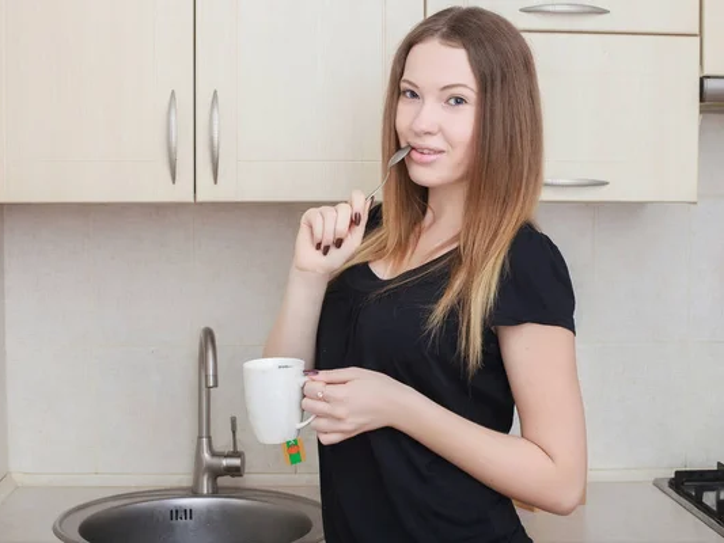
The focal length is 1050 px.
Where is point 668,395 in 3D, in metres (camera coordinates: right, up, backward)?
(0.67, -0.27, -2.31)

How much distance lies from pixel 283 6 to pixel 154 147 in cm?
34

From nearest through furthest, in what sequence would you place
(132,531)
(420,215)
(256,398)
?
(256,398)
(420,215)
(132,531)

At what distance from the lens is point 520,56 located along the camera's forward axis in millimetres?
1442

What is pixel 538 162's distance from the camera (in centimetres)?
145

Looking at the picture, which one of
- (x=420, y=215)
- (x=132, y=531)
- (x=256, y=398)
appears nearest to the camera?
(x=256, y=398)

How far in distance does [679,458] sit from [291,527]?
0.88m

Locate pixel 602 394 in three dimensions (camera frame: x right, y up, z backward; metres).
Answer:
(0.52, -0.27, -2.30)

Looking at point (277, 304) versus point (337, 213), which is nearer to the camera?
point (337, 213)

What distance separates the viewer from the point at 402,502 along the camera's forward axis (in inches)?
55.0

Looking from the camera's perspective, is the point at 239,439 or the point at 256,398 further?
the point at 239,439

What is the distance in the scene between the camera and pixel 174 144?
1.83 m

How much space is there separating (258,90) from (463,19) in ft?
1.64

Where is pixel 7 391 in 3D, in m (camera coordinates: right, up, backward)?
(-0.75, -0.25, -2.21)

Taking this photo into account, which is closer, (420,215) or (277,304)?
(420,215)

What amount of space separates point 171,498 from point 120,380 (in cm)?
29

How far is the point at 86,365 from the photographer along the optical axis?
7.28 feet

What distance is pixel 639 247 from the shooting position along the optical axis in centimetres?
229

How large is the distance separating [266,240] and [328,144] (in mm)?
416

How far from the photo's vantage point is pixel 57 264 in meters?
2.21

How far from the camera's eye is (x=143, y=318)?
7.29ft

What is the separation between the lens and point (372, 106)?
1.87 m

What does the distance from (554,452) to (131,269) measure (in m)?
1.16
